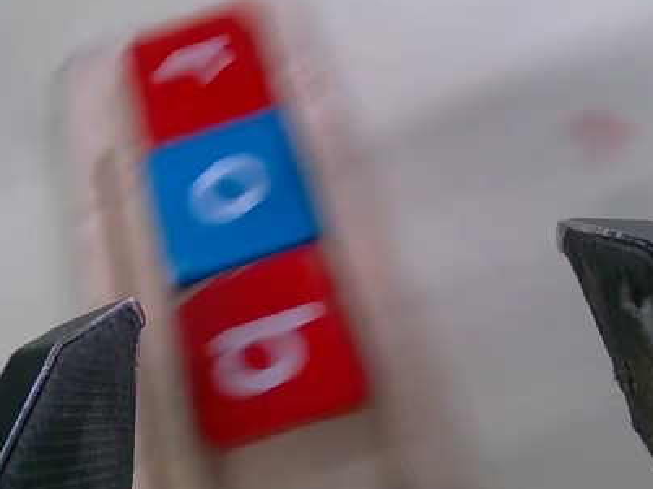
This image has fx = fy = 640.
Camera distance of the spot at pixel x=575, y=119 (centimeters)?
13.4 centimeters
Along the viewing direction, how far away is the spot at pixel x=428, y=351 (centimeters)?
11.4 centimeters
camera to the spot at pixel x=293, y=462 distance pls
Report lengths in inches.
4.2 inches
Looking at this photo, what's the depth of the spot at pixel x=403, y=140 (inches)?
5.2 inches
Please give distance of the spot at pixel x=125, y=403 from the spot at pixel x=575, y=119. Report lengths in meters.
0.102 meters
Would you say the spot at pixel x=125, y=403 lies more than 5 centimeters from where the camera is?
Yes
